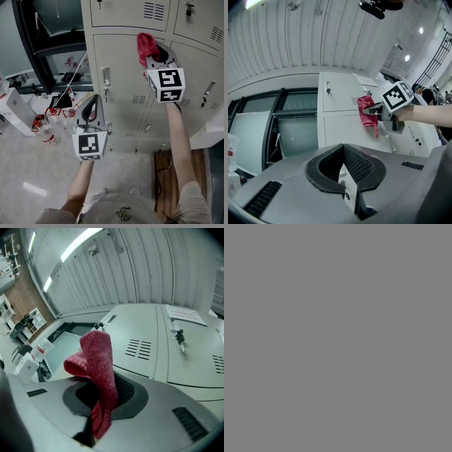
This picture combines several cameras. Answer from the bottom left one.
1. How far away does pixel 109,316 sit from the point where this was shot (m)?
0.388
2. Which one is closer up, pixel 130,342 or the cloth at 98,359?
cloth at 98,359
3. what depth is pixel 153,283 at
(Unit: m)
0.860
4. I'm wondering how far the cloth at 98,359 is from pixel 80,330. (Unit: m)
2.458
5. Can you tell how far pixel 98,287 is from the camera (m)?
1.372
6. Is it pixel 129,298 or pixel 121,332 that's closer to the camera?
pixel 121,332
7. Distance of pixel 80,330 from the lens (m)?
2.218
